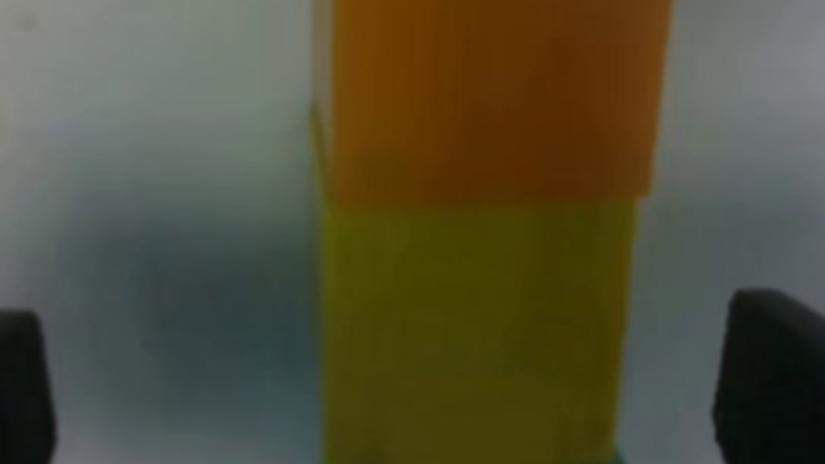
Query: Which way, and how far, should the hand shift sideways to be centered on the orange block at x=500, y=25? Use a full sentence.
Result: The arm's lateral step to align the jaws with the orange block at x=500, y=25 is 1.6cm to the right.
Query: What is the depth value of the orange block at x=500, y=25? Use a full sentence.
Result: The camera is separated from the orange block at x=500, y=25 by 10.9cm.
